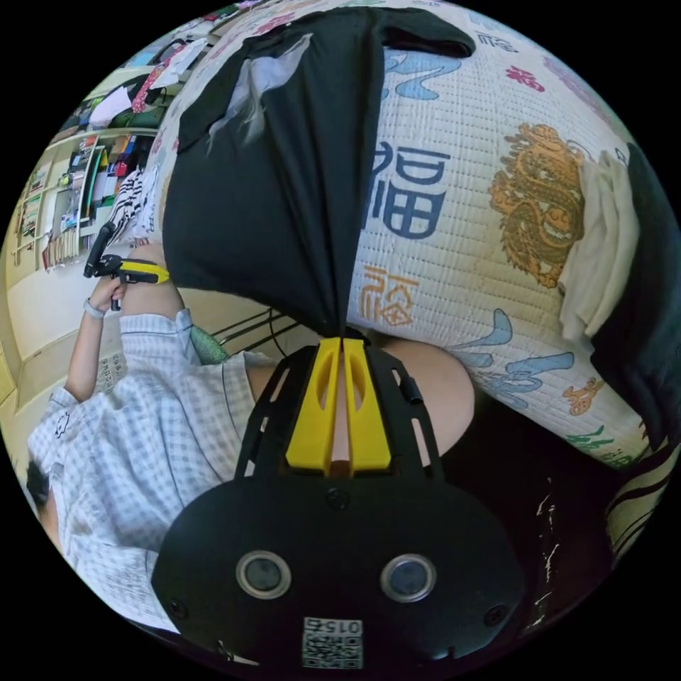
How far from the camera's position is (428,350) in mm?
215

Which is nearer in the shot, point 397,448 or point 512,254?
point 397,448

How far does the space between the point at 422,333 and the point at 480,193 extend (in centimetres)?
15.6

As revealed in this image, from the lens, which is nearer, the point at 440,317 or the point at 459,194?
the point at 459,194

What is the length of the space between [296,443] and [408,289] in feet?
0.58

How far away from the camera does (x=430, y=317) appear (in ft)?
0.64

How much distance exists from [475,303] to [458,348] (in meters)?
0.06

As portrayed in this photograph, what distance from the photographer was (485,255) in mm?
139

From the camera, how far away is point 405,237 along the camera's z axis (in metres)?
0.17

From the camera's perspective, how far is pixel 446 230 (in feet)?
0.48

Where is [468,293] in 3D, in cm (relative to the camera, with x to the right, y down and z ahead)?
(11.7, -5.0, 16.0)

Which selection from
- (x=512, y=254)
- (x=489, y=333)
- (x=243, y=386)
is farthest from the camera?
(x=243, y=386)

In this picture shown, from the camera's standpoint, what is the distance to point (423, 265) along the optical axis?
17.0 centimetres

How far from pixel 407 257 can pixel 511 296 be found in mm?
105

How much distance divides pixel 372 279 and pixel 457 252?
90 millimetres

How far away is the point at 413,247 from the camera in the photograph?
0.17m

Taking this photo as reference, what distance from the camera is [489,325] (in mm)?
161

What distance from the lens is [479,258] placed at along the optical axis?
142mm

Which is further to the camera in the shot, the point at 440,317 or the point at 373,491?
the point at 440,317

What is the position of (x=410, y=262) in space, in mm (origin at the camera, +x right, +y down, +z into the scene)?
(65, -80, 176)

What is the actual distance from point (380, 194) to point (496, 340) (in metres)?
0.18

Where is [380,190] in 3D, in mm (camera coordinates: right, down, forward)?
(36, -150, 156)

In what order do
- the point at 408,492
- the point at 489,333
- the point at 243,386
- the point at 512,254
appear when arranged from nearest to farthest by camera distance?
the point at 408,492 < the point at 512,254 < the point at 489,333 < the point at 243,386
